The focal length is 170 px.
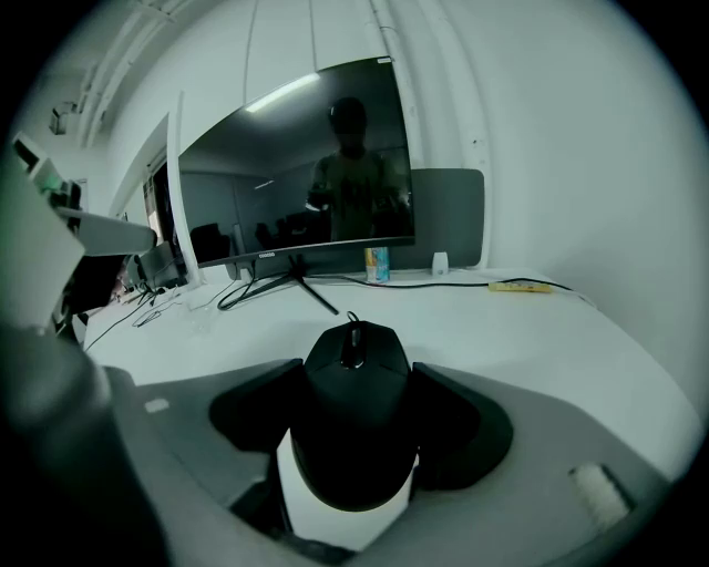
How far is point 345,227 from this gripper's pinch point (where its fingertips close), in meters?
0.238

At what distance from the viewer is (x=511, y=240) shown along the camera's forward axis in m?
0.402

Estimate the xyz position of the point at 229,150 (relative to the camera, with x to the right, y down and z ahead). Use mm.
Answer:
(-283, -290, 261)

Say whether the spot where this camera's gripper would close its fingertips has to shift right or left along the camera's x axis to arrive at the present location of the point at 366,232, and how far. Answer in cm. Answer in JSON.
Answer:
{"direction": "right", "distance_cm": 2.3}

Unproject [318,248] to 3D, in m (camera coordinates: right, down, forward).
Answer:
(-0.075, -0.062, 0.318)

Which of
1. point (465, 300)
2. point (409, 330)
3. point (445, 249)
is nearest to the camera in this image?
point (409, 330)

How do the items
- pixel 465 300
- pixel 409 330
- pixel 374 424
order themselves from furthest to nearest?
pixel 465 300 → pixel 409 330 → pixel 374 424

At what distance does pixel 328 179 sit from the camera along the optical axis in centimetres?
26.4

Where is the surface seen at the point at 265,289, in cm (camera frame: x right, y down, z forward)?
(-24.2, 2.5, 41.0)

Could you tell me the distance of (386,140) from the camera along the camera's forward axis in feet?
0.726

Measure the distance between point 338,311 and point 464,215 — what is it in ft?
1.158

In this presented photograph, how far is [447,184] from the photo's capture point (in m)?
0.316

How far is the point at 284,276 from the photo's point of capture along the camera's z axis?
435 millimetres

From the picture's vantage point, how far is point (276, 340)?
0.242 m

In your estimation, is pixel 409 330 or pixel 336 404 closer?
pixel 336 404

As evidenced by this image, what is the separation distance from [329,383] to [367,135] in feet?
1.073

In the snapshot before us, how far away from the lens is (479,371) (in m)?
0.148

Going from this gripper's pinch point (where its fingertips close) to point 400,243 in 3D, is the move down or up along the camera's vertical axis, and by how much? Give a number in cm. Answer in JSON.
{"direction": "up", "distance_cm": 11.8}

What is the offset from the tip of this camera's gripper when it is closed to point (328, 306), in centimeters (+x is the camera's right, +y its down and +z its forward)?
(-4.7, -0.3, 20.7)

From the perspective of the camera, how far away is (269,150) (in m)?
0.254

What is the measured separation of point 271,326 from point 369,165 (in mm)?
326

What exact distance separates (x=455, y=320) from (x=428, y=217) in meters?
0.239

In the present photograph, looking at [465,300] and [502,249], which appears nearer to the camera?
[465,300]

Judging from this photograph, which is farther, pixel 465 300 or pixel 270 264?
pixel 270 264

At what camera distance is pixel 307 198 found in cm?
28.3

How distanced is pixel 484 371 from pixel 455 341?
0.055 m

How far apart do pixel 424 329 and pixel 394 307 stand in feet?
0.245
